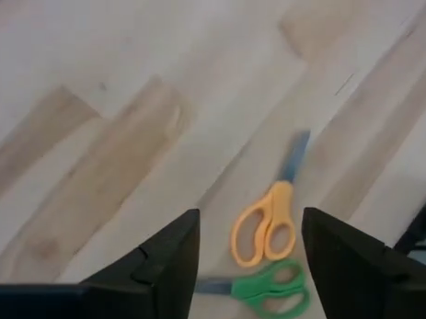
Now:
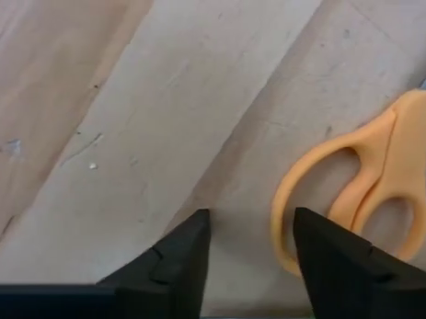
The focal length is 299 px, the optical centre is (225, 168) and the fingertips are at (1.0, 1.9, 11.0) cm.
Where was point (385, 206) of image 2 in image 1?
[278, 230]
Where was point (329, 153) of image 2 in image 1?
[250, 209]
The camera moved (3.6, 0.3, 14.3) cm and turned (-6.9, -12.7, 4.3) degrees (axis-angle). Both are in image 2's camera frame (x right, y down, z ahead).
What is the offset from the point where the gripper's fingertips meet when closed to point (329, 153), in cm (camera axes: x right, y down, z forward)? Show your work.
Same point in image 1: (250, 209)
Lens distortion: too large to triangulate
Depth ≈ 10.1 cm
Right of the camera = (x − centre x) × depth / focal length = (329 − 225) × 10.1 / 299 = 3.5 cm
Down from the camera = (y − centre y) × depth / focal length = (153 − 168) × 10.1 / 299 = -0.5 cm
From the fingertips = (right, down, depth) − fingertips = (3.5, -0.5, 10.1) − (1.0, 1.9, 11.0) = (2.5, -2.4, -0.9) cm
Between the fingers? no
